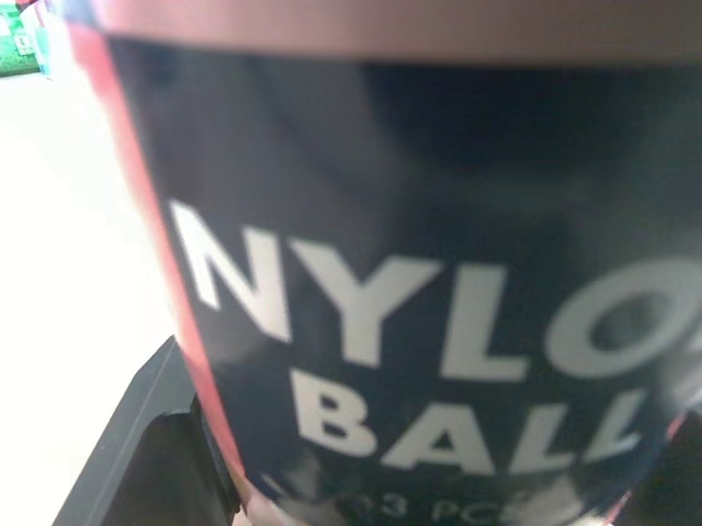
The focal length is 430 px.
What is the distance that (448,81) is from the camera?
39mm

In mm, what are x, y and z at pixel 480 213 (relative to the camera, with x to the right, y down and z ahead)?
(13, -5, 45)

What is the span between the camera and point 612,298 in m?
0.050

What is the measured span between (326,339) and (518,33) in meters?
0.039

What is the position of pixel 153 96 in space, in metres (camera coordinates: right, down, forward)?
(-0.022, -0.018, 0.046)

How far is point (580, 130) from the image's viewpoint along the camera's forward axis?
1.61 inches

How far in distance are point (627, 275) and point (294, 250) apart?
3.8cm

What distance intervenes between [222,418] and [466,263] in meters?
0.040

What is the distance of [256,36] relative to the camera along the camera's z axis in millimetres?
40

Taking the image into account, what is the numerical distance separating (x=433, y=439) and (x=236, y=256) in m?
0.038

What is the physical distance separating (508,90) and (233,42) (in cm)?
2.6

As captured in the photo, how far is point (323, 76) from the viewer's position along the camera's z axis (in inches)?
1.59

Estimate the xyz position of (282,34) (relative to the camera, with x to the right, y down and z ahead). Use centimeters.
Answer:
(-0.6, -2.1, 3.9)

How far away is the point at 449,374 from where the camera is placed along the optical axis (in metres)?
0.055

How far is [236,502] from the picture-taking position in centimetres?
7.5

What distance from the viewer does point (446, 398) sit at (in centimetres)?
5.7

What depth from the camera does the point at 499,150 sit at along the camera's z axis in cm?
4.2
